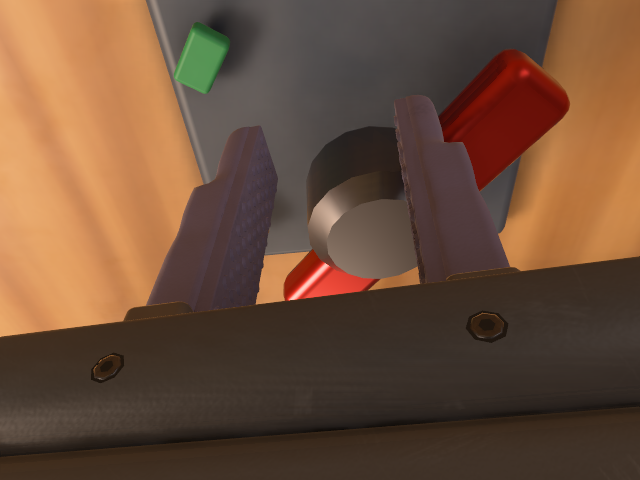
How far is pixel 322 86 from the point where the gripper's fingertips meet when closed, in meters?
0.056

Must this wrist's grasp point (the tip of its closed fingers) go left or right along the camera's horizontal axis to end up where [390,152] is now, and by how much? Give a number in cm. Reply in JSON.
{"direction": "right", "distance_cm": 1.9}

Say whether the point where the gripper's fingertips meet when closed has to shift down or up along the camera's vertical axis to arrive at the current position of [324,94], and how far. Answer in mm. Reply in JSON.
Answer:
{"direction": "up", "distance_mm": 29}

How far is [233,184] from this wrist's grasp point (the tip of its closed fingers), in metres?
0.040

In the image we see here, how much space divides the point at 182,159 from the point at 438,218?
6.63 inches

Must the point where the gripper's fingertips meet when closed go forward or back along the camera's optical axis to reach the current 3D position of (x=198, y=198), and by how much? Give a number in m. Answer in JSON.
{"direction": "back", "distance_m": 0.029}

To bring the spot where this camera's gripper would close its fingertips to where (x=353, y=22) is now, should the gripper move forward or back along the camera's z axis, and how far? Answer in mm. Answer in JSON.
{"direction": "forward", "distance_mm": 30}

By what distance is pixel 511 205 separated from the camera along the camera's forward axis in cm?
26.3

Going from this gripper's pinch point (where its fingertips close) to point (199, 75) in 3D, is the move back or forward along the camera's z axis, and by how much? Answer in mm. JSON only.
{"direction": "forward", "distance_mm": 29}

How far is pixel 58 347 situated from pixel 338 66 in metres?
0.152

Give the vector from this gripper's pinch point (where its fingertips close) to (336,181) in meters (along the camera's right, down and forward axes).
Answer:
(0.001, 0.012, 0.003)

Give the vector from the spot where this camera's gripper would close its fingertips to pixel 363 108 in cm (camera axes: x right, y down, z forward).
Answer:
(1.4, -2.4, 5.4)

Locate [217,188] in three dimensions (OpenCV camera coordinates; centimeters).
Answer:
(-2.5, -1.3, 12.2)

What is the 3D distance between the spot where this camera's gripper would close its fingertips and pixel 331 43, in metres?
0.056

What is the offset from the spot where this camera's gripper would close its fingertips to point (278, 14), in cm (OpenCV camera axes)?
(-1.9, -5.1, 2.7)

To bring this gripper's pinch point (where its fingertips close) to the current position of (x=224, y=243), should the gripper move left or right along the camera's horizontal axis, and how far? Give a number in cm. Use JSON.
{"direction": "left", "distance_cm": 2.4}

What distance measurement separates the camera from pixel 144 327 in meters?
0.072

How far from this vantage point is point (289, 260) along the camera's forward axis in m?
0.285

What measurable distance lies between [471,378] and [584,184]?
238 millimetres

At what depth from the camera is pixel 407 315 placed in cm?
6.3
